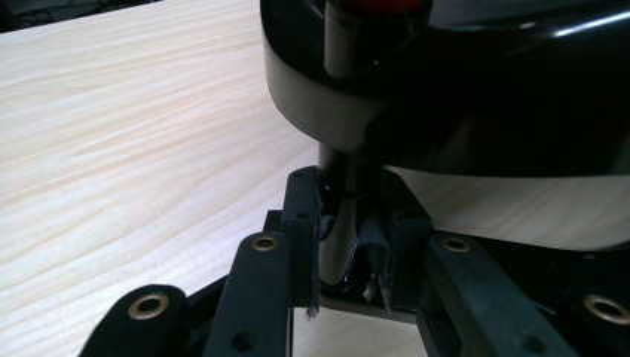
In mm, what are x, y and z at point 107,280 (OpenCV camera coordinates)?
(-91, 45, 141)

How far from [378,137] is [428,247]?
0.030m

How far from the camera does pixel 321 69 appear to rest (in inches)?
2.36

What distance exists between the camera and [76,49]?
254 millimetres

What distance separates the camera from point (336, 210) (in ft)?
0.306

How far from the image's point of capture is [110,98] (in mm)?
217

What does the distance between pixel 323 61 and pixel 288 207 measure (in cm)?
3.8

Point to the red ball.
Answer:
(385, 5)

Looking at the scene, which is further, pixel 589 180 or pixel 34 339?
pixel 589 180

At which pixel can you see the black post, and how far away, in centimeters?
[342,168], 8.7 centimeters

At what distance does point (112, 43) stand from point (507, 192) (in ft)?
1.003

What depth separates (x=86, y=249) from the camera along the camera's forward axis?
0.150 metres

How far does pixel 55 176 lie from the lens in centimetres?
17.6

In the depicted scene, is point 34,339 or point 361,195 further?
point 34,339

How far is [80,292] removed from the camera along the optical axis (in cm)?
13.7

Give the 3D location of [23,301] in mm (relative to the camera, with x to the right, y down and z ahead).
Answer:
(-123, 52, 135)

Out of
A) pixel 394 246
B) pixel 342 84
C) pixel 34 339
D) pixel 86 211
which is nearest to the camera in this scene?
pixel 342 84

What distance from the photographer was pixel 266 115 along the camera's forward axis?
208 millimetres

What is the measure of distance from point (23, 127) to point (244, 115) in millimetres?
138
